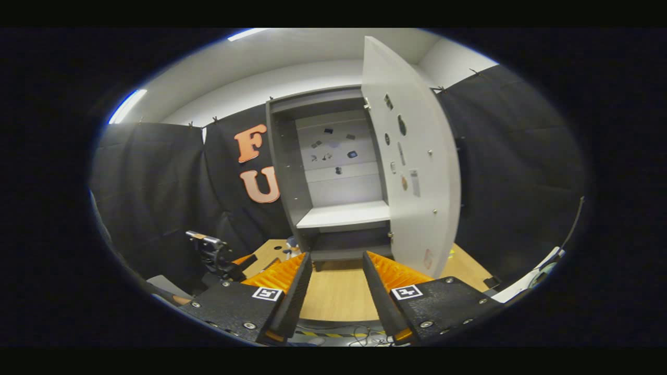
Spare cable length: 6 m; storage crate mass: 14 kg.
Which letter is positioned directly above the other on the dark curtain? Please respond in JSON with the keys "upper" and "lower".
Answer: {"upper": "F", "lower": "U"}
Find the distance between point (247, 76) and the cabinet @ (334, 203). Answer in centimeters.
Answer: I get 157.5 cm.
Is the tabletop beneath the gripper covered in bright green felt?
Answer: No, it is a light wooden surface.
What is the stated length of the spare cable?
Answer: 6 m
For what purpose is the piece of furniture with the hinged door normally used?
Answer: It is normally used for storing items.
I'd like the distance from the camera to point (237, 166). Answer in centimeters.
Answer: Somewhere near 116.2 cm.
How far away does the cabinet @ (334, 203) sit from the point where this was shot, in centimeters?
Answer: The depth is 98.1 cm.
